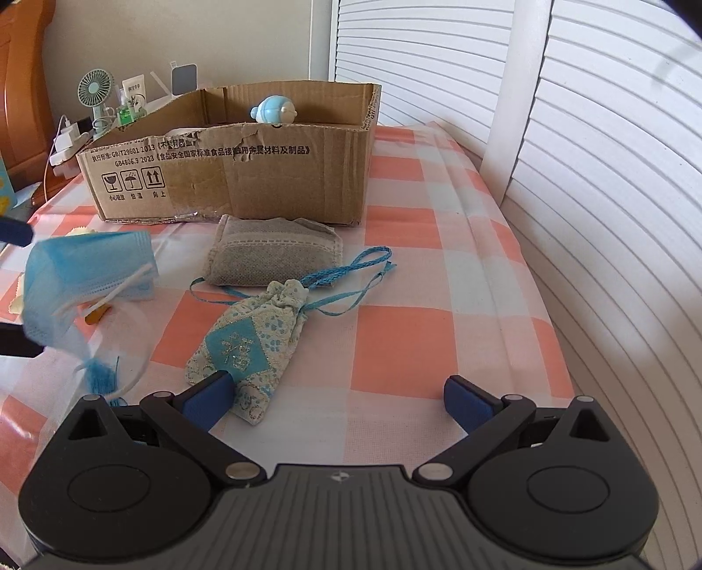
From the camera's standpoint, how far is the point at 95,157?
0.191 meters

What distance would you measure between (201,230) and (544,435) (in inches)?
9.74

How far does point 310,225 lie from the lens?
219mm

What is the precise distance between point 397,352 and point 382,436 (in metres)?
0.045

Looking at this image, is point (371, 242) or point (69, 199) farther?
point (69, 199)

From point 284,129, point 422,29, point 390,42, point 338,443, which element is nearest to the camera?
point 338,443

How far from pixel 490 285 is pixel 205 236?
205mm

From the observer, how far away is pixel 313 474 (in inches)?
2.32

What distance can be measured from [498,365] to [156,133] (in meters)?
0.393

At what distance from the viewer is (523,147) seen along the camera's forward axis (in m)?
0.279

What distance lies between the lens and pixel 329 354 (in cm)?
16.2

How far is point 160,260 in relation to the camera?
0.683 ft

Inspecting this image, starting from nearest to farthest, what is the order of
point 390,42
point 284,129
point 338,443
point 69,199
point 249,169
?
1. point 338,443
2. point 284,129
3. point 249,169
4. point 69,199
5. point 390,42

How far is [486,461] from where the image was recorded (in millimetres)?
61

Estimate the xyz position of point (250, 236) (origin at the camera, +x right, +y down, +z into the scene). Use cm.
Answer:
(-5.9, -4.1, 20.0)

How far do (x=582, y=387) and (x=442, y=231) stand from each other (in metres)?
0.227

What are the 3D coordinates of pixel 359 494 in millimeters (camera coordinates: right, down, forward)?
(3, 37, 54)

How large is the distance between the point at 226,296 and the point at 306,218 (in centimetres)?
8.0

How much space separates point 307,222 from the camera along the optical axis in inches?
8.65

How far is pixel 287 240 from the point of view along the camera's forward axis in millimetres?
201

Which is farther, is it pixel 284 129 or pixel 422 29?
pixel 422 29

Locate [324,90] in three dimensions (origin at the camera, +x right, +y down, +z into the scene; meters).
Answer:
(-0.023, -0.268, 0.355)
